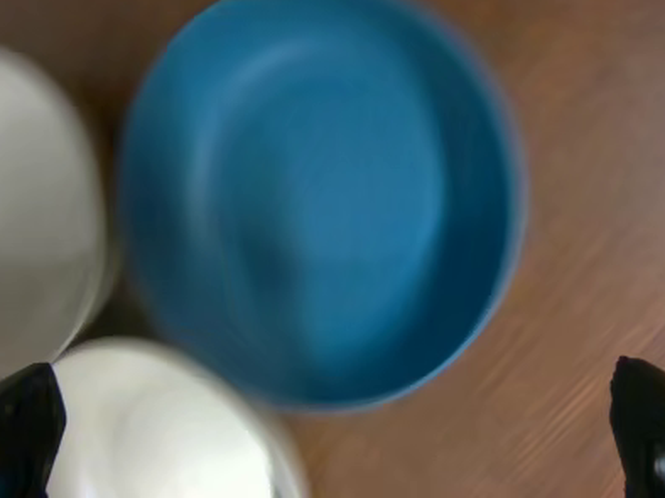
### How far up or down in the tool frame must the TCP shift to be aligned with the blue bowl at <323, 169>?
down 42 millimeters

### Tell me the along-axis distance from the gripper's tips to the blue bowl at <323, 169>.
205 millimeters

